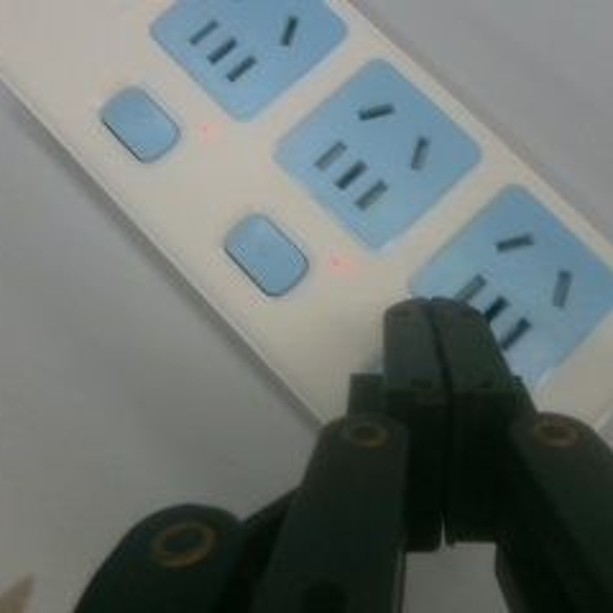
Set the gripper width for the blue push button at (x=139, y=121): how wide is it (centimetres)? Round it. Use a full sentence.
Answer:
The physical width of the blue push button at (x=139, y=121) comes out to 1 cm.
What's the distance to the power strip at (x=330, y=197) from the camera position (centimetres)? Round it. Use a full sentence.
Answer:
From the lens, the power strip at (x=330, y=197) is about 12 cm away.
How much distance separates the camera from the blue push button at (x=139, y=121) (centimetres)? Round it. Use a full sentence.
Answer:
Looking through the camera, the blue push button at (x=139, y=121) is about 12 cm away.
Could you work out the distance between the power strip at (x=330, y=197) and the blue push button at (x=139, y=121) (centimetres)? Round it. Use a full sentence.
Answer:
A straight line from the power strip at (x=330, y=197) to the blue push button at (x=139, y=121) would be 5 cm long.
